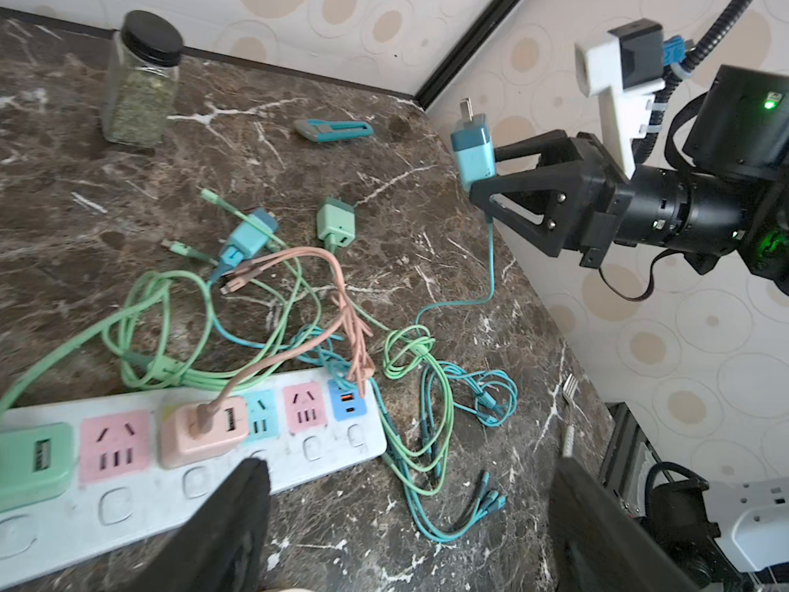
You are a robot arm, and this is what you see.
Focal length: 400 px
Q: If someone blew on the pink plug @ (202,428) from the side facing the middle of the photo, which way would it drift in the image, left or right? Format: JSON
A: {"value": "left"}
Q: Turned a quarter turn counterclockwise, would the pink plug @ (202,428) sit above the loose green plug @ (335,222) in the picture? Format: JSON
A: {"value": "no"}
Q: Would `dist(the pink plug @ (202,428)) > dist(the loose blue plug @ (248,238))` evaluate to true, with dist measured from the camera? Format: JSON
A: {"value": "no"}
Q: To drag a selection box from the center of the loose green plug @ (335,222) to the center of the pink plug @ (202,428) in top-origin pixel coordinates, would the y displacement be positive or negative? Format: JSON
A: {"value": "positive"}
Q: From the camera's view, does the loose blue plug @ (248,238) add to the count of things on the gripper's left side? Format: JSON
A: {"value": "yes"}
